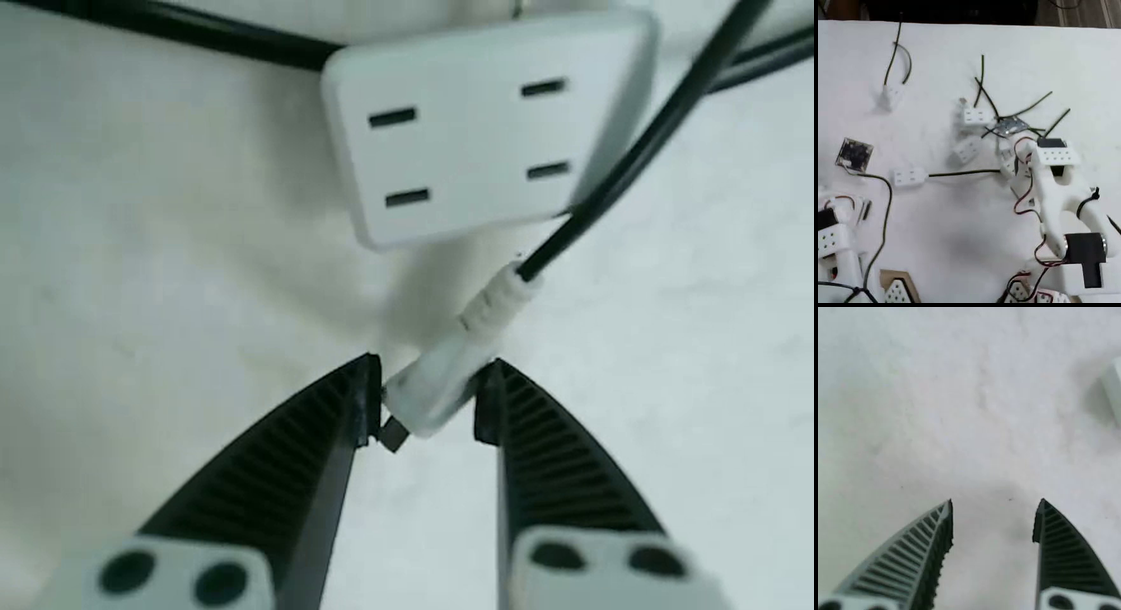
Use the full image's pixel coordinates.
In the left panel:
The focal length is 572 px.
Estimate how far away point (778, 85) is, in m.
0.10
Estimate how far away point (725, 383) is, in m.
0.14
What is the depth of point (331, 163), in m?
0.11
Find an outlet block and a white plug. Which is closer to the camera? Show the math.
Outlet block: at (490, 120), depth ≈ 8.8 cm
White plug: at (448, 366), depth ≈ 12.1 cm
Depths: 8.8 < 12.1
Closer: outlet block
